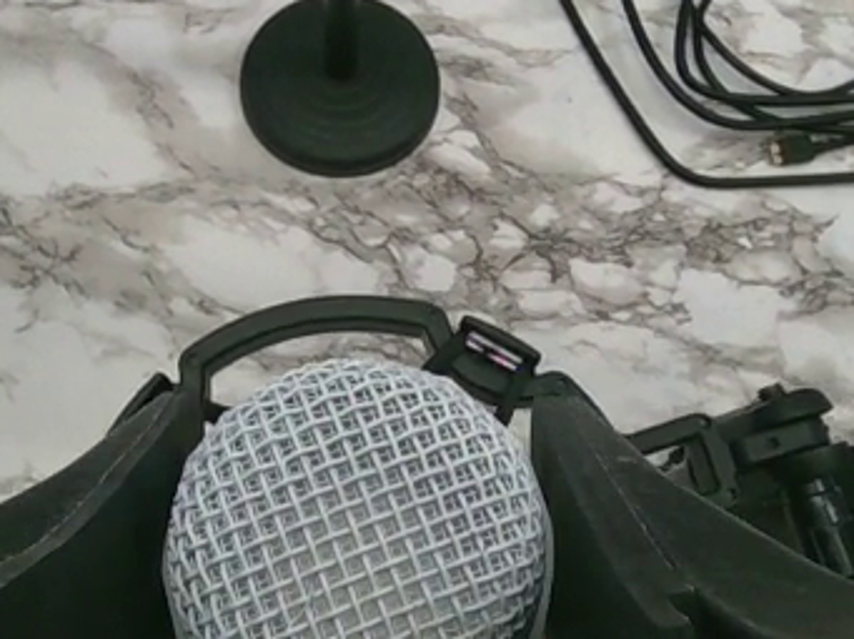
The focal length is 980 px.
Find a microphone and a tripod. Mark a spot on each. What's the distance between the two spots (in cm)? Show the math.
Microphone: pixel (359, 547), depth ≈ 11.1 cm
Tripod: pixel (339, 71), depth ≈ 52.1 cm
Gap in the image plane ≈ 15.3 cm
Depth gap = 52.1 - 11.1 = 41.0 cm
Distance = sqrt(gap in the image plane^2 + depth gap^2) = sqrt(15.3^2 + 41.0^2) = 43.8 cm
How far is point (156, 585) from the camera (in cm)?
11.9
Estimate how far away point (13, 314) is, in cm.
49.0
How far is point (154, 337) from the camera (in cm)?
49.2
